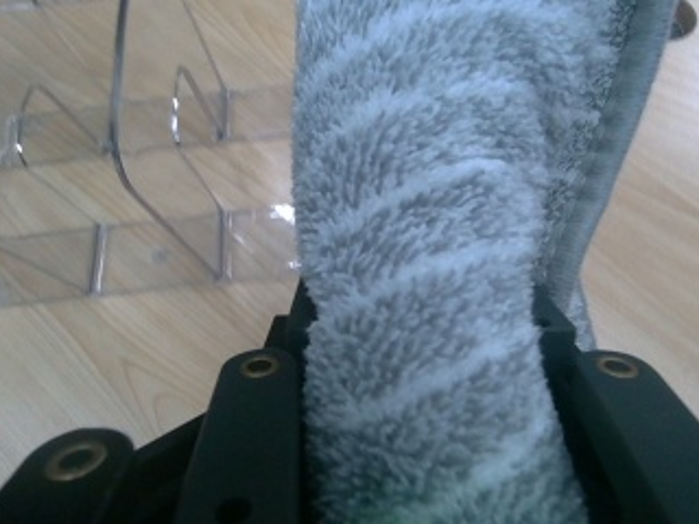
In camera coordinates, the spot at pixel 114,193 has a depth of 0.31m.
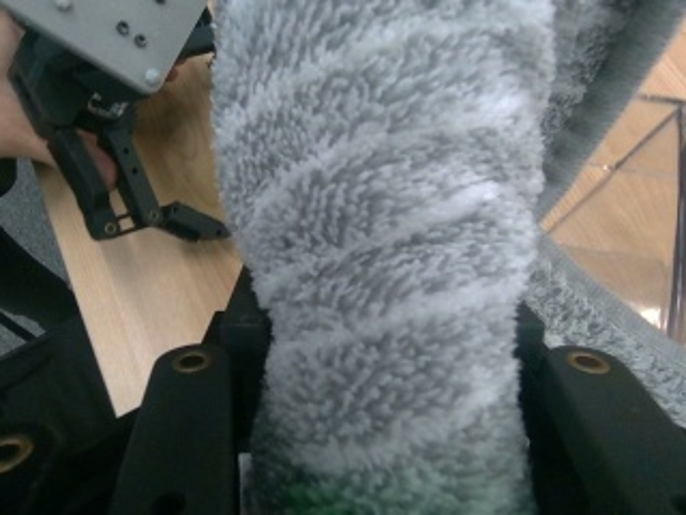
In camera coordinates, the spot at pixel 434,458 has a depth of 0.06m.
